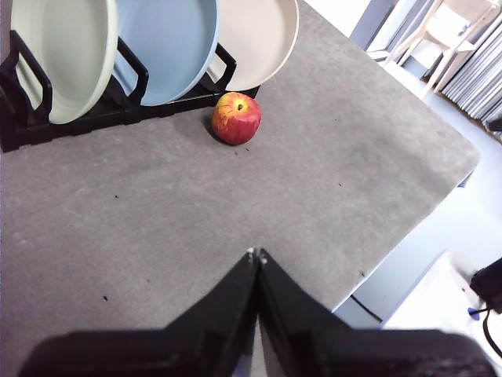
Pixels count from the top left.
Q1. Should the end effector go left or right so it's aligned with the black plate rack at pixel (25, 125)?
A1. Left

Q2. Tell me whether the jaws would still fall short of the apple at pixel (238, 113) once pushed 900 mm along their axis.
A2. No

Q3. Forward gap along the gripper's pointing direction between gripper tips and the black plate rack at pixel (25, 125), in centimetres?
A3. About 29.4 cm

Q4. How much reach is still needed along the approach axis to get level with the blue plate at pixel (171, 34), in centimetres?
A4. About 42.0 cm

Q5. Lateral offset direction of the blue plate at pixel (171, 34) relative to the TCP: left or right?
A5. Left

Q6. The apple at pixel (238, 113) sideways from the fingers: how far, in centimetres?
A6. Left 2.6 cm

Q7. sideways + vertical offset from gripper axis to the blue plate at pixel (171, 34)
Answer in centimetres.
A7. Left 11.7 cm, up 9.8 cm

